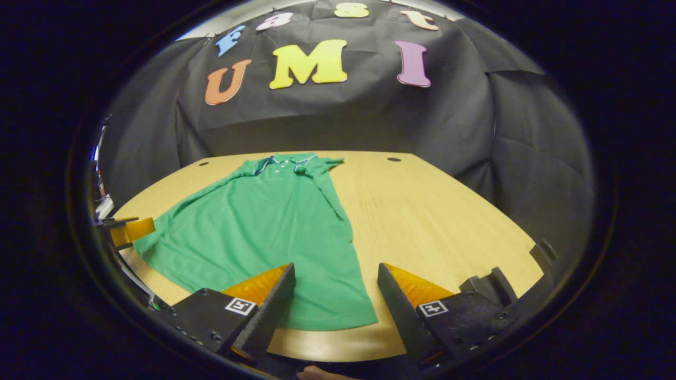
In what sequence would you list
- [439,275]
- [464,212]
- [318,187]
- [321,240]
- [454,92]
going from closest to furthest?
[439,275] → [321,240] → [464,212] → [318,187] → [454,92]

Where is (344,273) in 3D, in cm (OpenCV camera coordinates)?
(0.5, 10.1, 17.3)

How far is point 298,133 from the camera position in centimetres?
67.3

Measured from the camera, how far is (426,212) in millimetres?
279

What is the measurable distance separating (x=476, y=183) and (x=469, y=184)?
0.141 feet

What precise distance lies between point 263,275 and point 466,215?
0.347 meters

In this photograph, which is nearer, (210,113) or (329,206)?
(329,206)

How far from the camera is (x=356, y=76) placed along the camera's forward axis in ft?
1.746

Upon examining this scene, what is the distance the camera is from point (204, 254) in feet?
0.554

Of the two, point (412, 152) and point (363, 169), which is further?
point (412, 152)

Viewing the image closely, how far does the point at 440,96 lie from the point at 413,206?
631mm

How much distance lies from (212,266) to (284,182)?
278 mm

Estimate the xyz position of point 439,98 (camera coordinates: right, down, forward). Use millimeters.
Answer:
(435, -472, 525)

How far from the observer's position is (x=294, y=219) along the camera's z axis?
10.61 inches

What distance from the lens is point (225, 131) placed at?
64.5 centimetres

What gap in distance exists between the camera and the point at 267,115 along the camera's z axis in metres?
0.622

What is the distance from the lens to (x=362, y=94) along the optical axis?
566 millimetres

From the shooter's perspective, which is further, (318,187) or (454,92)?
(454,92)

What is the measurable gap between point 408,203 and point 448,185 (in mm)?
180

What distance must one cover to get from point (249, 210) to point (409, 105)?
707mm

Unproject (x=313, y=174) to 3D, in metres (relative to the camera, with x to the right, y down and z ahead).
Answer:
(-0.064, -0.058, 0.423)

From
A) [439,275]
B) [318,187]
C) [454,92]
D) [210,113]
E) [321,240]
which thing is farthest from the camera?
[210,113]

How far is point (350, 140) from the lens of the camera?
686mm
